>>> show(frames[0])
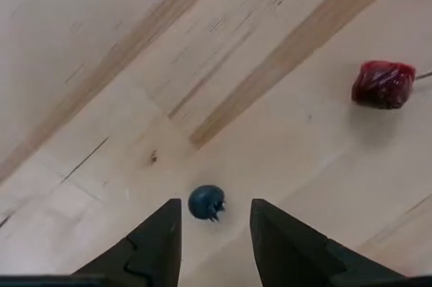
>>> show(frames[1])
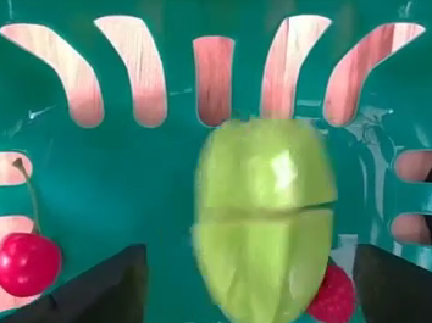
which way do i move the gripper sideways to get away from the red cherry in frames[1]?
right
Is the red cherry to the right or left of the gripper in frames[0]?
right
